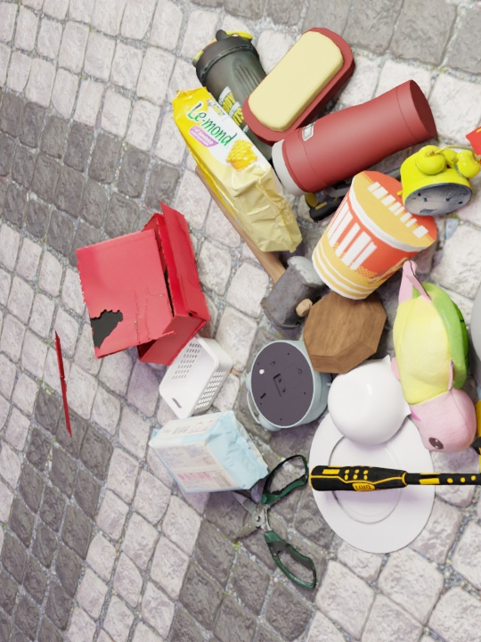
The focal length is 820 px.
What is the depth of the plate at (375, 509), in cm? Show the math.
Opposite edges: (404, 421), (404, 547)
Actual size across the view ≈ 16.9 cm
Size in pixels = 547 - 421 = 126 px
Distance = focal length × actual size / size in pixels = 820 × 16.9 / 126 = 110.0 cm
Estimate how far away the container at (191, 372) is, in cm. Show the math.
Opposite edges: (222, 347), (170, 409)
Actual size across the view ≈ 12.5 cm
Size in pixels = √((222 - 170)² + (409 - 347)²) = 81 px
Distance = focal length × actual size / size in pixels = 820 × 12.5 / 81 = 126.5 cm
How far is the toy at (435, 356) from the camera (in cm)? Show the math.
Opposite edges: (413, 260), (433, 451)
Actual size across the view ≈ 22.8 cm
Size in pixels = √((433 - 413)² + (451 - 260)²) = 192 px
Distance = focal length × actual size / size in pixels = 820 × 22.8 / 192 = 97.4 cm
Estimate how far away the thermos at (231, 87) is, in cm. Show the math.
Opposite edges: (193, 60), (271, 150)
Actual size across the view ≈ 17.0 cm
Size in pixels = √((271 - 193)² + (150 - 60)²) = 119 px
Distance = focal length × actual size / size in pixels = 820 × 17.0 / 119 = 117.1 cm
